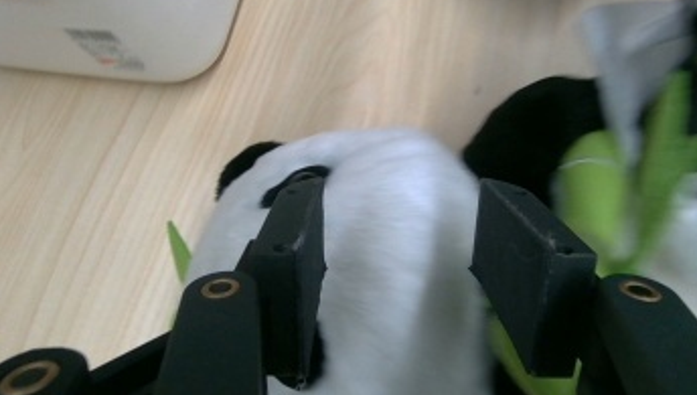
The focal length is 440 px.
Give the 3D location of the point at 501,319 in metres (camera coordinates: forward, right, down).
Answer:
(0.088, 0.031, 0.025)

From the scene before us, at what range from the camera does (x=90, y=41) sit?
0.21m

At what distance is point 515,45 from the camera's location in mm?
252

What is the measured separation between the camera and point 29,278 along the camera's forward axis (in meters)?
0.24

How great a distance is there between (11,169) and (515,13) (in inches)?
12.18

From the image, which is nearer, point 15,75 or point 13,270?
point 13,270

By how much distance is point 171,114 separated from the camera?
0.844 feet

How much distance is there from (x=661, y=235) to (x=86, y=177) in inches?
10.64

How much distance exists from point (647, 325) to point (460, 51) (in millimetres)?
222

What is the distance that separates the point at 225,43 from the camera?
10.50 inches

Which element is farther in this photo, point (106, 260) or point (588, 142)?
point (106, 260)

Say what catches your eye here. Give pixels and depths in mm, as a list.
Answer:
- panda [390, 276]: 131 mm

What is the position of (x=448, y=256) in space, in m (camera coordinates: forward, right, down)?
(0.126, 0.029, 0.017)

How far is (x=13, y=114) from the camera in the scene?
266 millimetres

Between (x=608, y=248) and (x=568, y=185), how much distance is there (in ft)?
0.08

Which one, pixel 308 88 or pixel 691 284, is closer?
pixel 691 284

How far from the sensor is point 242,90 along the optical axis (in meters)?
0.26

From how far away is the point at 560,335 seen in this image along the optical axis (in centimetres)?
7.4
